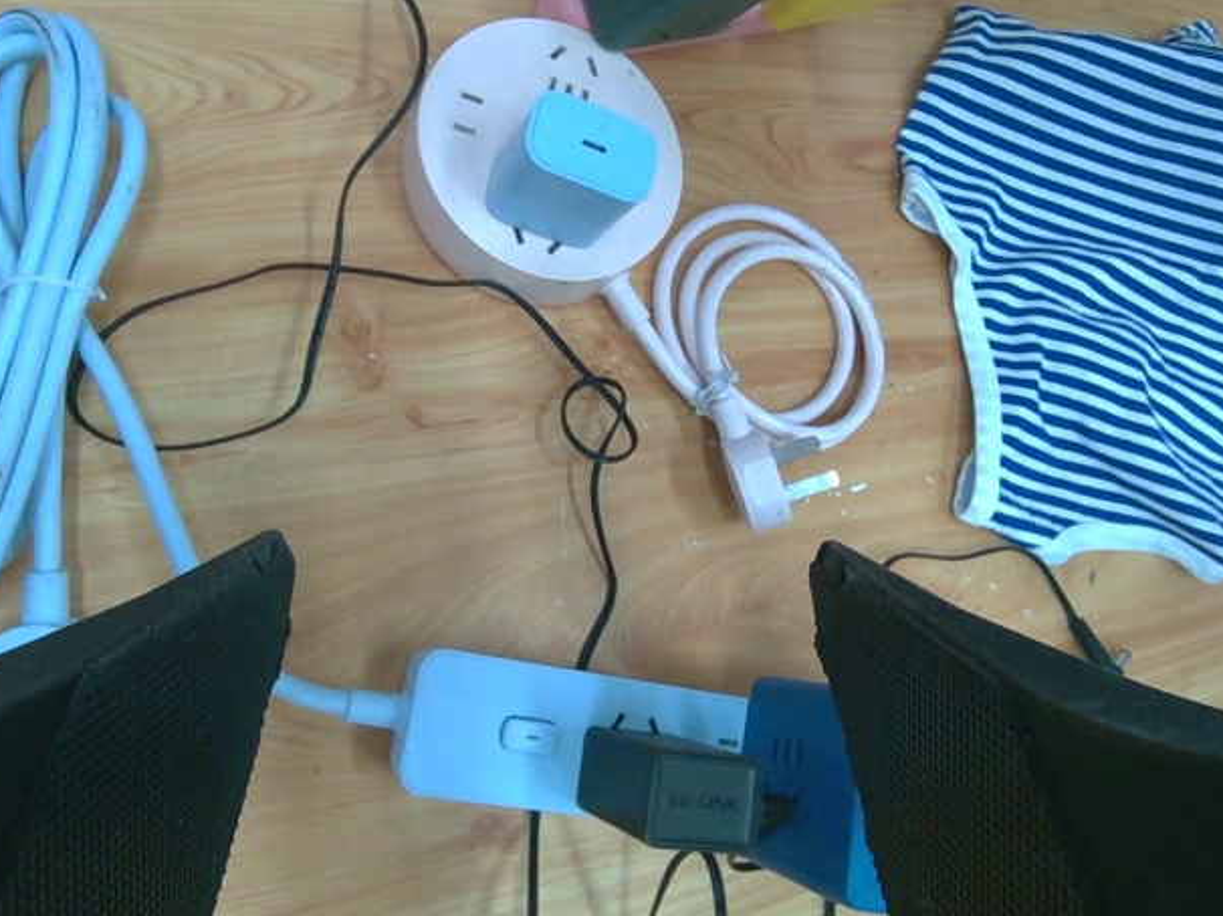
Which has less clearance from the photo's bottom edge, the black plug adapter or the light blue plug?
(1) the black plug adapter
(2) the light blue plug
1
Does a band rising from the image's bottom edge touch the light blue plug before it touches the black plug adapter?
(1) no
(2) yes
1
